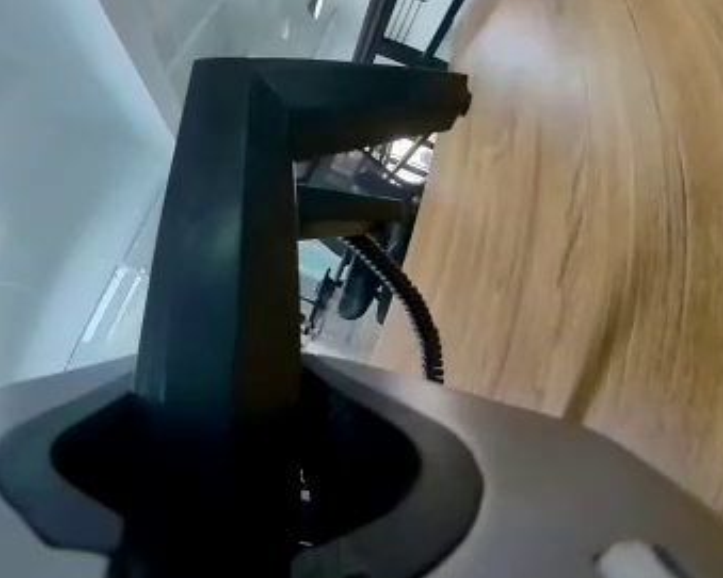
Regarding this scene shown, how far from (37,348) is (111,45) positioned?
3106mm

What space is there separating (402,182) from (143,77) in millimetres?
1659

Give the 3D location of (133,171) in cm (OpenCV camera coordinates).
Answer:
(-222.5, -110.3, 249.3)

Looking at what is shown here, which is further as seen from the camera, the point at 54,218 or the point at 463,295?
the point at 54,218

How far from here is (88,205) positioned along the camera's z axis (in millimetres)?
2338

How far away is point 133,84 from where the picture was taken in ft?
4.678

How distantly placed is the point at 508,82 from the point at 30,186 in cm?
344.8

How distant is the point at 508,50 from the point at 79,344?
12.112 feet

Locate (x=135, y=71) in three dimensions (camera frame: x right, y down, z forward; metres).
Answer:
(-1.256, -1.250, 1.260)

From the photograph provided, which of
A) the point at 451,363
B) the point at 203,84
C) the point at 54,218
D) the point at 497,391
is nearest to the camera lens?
the point at 203,84

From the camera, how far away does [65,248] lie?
2.324 meters

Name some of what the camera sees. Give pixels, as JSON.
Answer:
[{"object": "coiled cord", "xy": [410, 291]}]

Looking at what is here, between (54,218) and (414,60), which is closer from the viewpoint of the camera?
(414,60)

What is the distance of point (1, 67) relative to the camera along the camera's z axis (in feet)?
3.382

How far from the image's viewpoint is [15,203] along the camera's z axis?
1.684 m

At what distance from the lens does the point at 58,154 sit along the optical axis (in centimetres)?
193.5

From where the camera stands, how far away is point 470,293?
37.8 cm

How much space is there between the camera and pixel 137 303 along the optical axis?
267.2 centimetres
